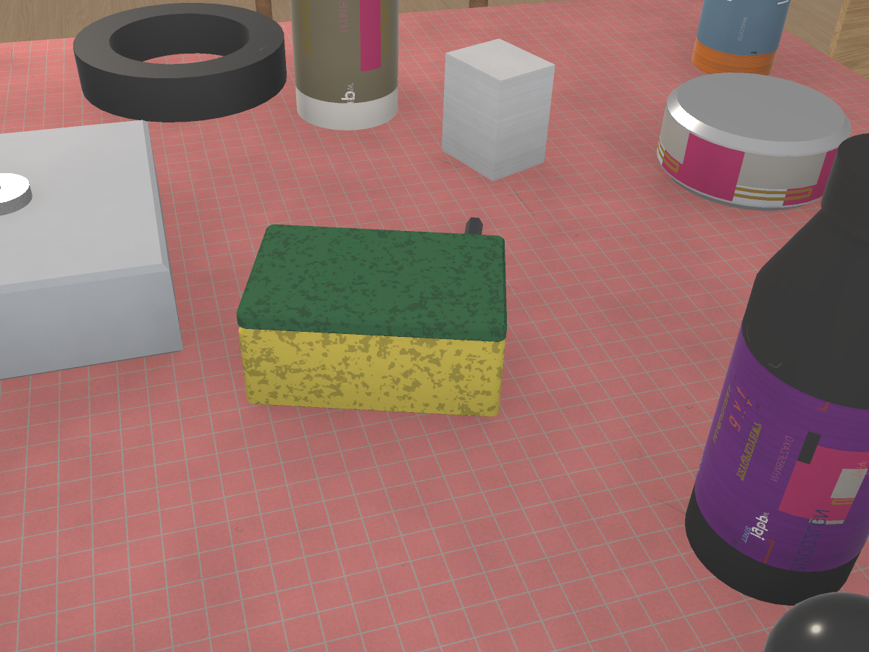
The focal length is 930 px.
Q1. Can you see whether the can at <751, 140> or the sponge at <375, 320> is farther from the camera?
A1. the can

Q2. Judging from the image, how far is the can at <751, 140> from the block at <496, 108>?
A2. 114 millimetres

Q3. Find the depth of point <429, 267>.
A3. 313 millimetres

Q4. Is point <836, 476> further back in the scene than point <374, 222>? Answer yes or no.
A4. no

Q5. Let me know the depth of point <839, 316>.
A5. 205 millimetres

